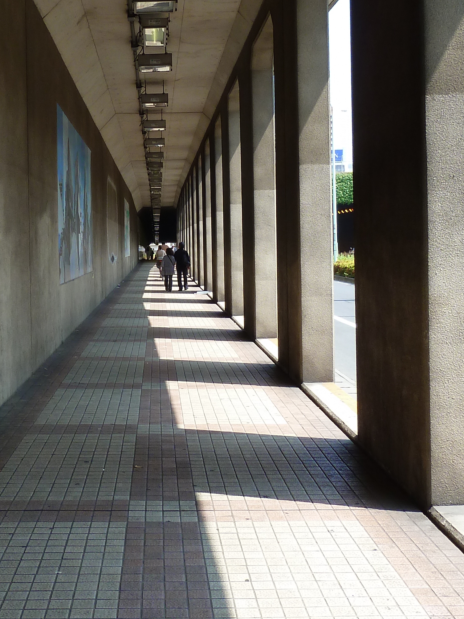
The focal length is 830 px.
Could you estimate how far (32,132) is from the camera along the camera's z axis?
9862mm

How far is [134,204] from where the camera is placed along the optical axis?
48.8 metres

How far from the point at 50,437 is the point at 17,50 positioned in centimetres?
443

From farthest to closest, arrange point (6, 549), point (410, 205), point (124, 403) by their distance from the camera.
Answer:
1. point (124, 403)
2. point (410, 205)
3. point (6, 549)

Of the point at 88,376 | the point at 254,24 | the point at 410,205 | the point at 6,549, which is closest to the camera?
the point at 6,549

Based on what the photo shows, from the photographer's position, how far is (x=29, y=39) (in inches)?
376

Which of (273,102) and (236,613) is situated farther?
(273,102)

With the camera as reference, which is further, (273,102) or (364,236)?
(273,102)

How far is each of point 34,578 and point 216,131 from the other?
17255mm

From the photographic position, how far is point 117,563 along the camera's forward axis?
13.6 ft

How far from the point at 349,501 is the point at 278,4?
655 centimetres

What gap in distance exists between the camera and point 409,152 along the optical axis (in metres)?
5.10

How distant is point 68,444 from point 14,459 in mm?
545

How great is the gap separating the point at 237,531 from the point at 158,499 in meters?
0.70

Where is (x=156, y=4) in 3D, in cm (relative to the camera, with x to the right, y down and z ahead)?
(-96, -389, 1035)

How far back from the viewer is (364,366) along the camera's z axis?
6337mm

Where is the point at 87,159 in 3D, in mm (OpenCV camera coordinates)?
(-3007, -3125, 16987)

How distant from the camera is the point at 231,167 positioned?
17684mm

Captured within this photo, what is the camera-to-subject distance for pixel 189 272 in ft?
129

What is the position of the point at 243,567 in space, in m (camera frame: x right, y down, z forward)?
(0.05, 1.23, 4.14)

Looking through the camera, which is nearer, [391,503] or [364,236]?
[391,503]

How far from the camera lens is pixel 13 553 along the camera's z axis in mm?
4252

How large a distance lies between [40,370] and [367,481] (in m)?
5.75
